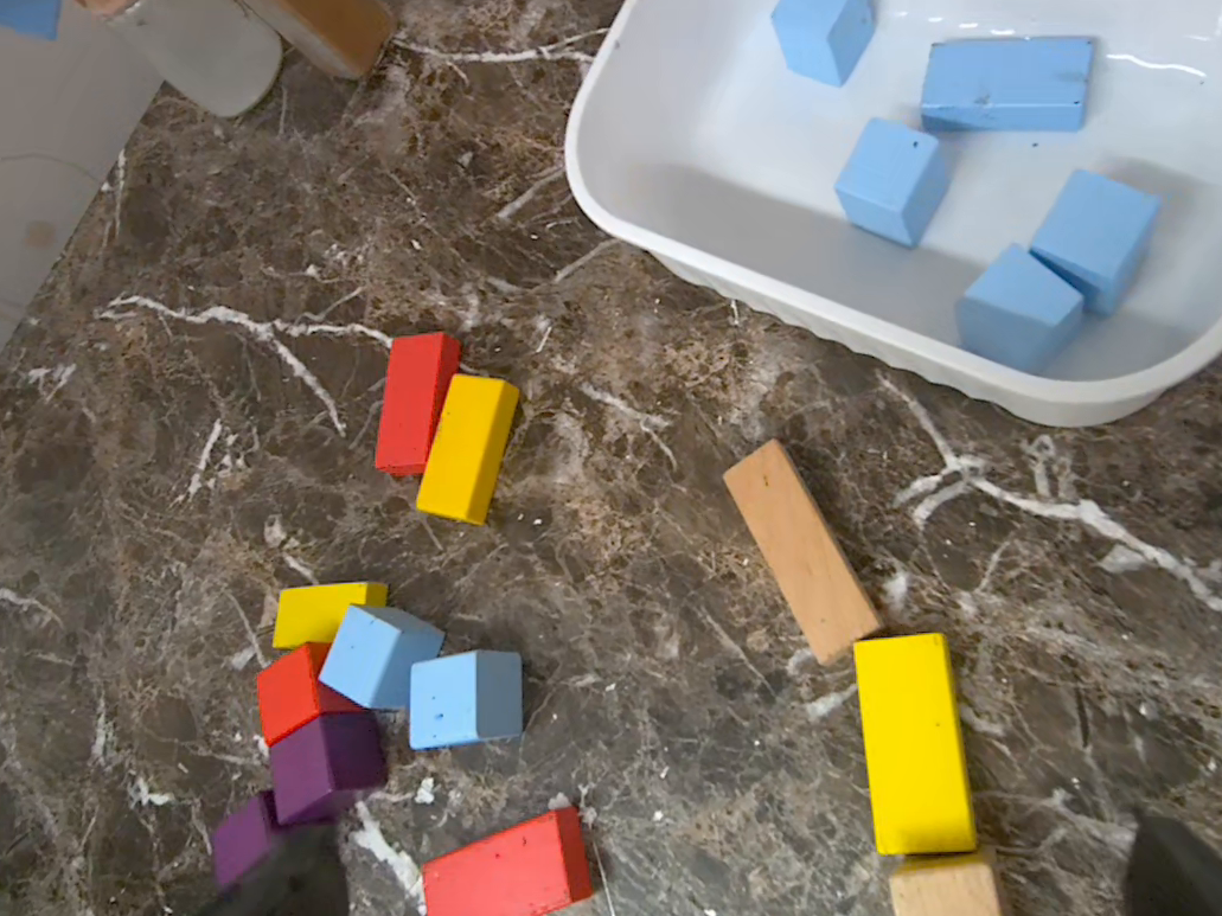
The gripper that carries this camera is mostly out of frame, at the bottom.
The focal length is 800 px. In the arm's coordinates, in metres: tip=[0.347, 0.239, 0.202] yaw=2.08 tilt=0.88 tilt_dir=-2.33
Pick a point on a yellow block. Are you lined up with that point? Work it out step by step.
Yellow block: at (921, 800)
Going straight down, the gripper lands at: (923, 788)
Error right in the image ≈ -0.001 m
Error up in the image ≈ -0.003 m
Image right, in the arm's axes = (cos(yaw), sin(yaw)) = (cos(2.08), sin(2.08)) = (-0.487, 0.873)
Image up, in the arm's axes = (-sin(yaw), cos(yaw)) = (-0.873, -0.487)
Move = error right × image right + error up × image up = -0.001 × (-0.487, 0.873) + (-0.003) × (-0.873, -0.487) = (0.003, 0.001) m
Target = tip + move = (0.347, 0.239) + (0.003, 0.001) = (0.350, 0.240) m
Distance to move = √(0.003² + 0.001²) = 0.003 m
Lined up (within 0.02 m)? 0.003 < 0.02, so yes
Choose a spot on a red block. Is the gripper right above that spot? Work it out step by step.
Red block: at (518, 875)
Going straight down, the gripper lands at: (923, 788)
Error right in the image ≈ -0.144 m
Error up in the image ≈ -0.031 m
Image right, in the arm's axes = (cos(yaw), sin(yaw)) = (cos(2.08), sin(2.08)) = (-0.487, 0.873)
Image up, in the arm's axes = (-sin(yaw), cos(yaw)) = (-0.873, -0.487)
Move = error right × image right + error up × image up = -0.144 × (-0.487, 0.873) + (-0.031) × (-0.873, -0.487) = (0.097, -0.111) m
Target = tip + move = (0.347, 0.239) + (0.097, -0.111) = (0.444, 0.128) m
Distance to move = √(0.097² + (-0.111)²) = 0.147 m
Lined up (within 0.02 m)? 0.147 ≥ 0.02, so no
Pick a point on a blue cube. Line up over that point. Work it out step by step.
Blue cube: at (826, 20)
Going straight down, the gripper lands at: (923, 788)
Error right in the image ≈ -0.015 m
Error up in the image ≈ 0.268 m
Image right, in the arm's axes = (cos(yaw), sin(yaw)) = (cos(2.08), sin(2.08)) = (-0.487, 0.873)
Image up, in the arm's axes = (-sin(yaw), cos(yaw)) = (-0.873, -0.487)
Move = error right × image right + error up × image up = -0.015 × (-0.487, 0.873) + 0.268 × (-0.873, -0.487) = (-0.227, -0.144) m
Target = tip + move = (0.347, 0.239) + (-0.227, -0.144) = (0.120, 0.095) m
Distance to move = √((-0.227)² + (-0.144)²) = 0.269 m
Lined up to begin with (within 0.02 m)? 0.269 ≥ 0.02, so no
